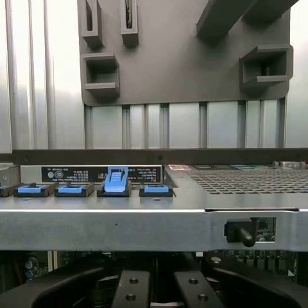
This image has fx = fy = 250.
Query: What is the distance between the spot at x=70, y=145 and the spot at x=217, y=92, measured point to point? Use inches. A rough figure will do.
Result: 6 in
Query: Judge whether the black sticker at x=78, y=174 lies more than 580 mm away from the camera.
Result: no
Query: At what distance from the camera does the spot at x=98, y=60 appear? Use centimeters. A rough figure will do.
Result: 22 cm
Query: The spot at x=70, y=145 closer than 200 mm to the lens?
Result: no
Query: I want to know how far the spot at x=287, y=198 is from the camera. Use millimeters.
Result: 118 mm
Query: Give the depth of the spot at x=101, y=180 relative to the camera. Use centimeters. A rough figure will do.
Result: 25 cm
